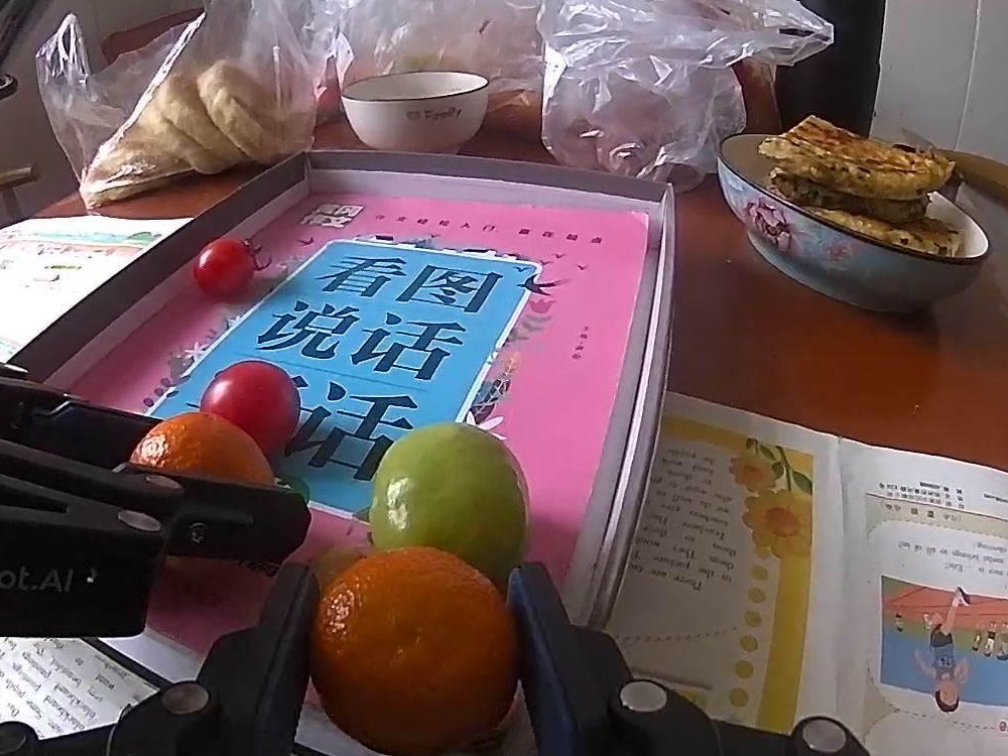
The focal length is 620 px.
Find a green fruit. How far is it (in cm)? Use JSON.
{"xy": [449, 486], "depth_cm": 13.3}
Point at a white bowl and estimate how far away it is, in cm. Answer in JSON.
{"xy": [425, 108], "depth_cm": 39.1}
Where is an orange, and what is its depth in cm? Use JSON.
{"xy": [414, 640], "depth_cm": 9.4}
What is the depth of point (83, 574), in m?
0.08
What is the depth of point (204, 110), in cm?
42.7
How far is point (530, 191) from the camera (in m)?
0.33
